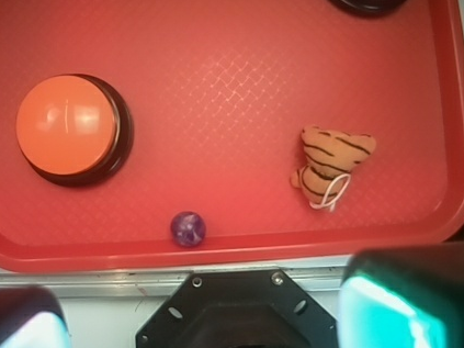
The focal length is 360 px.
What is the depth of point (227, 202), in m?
0.279
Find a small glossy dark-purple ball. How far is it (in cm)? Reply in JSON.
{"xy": [188, 228], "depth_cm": 26.2}
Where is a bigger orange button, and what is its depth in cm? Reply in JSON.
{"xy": [70, 125], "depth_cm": 24.4}
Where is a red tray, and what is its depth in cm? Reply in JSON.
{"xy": [205, 42], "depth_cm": 28.4}
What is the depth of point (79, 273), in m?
0.273
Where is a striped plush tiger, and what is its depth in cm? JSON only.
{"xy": [330, 163], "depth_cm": 25.0}
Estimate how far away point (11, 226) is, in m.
0.275
